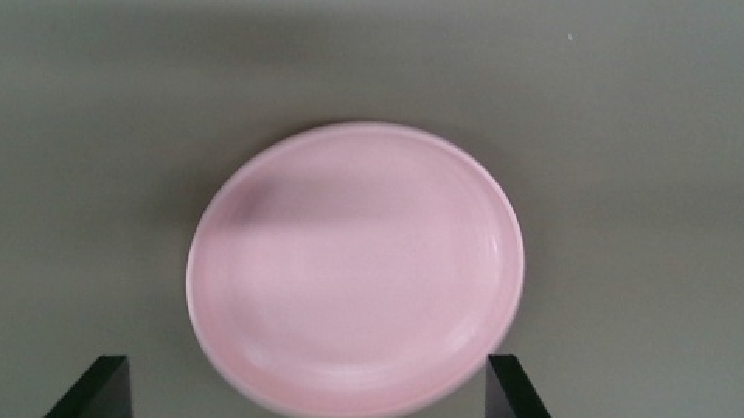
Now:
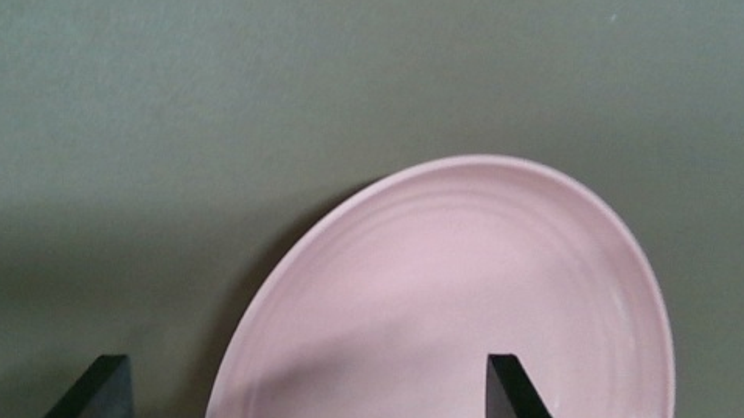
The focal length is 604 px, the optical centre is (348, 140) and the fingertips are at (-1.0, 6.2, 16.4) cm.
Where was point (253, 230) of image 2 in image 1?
[257, 128]
